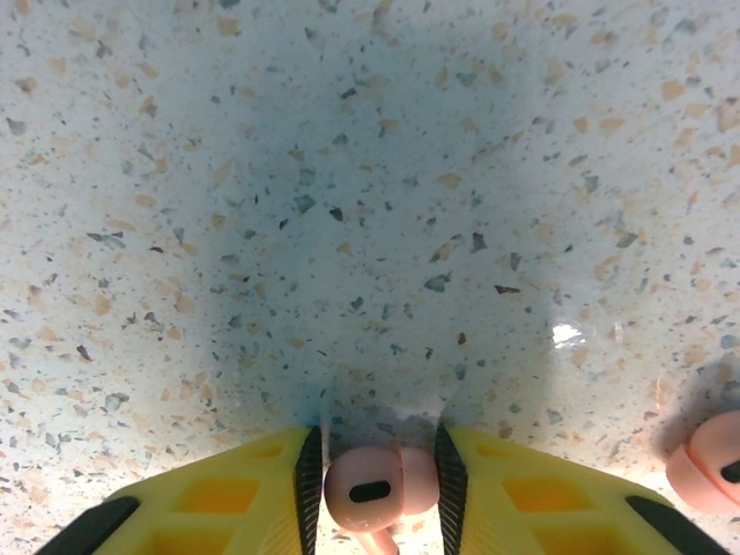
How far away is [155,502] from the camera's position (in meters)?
0.06

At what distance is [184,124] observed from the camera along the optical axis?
73 millimetres

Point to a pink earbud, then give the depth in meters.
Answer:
[370, 488], 0.084 meters

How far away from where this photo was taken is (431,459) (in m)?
0.09

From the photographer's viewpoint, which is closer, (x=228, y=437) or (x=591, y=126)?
(x=591, y=126)

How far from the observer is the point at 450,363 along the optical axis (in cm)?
8.5

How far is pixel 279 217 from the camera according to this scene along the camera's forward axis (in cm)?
7.7

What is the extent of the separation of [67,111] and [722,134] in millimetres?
103

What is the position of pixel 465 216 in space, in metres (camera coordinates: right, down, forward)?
(0.015, -0.011, 0.075)

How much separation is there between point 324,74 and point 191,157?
2.6 cm

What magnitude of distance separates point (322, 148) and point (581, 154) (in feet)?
0.13

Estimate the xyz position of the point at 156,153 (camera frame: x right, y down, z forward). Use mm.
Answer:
(-36, -22, 75)

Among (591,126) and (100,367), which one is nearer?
(591,126)

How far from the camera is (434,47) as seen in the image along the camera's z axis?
66 mm

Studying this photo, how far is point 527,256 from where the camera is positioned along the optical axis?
0.08 metres

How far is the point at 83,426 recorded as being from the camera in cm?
9.7
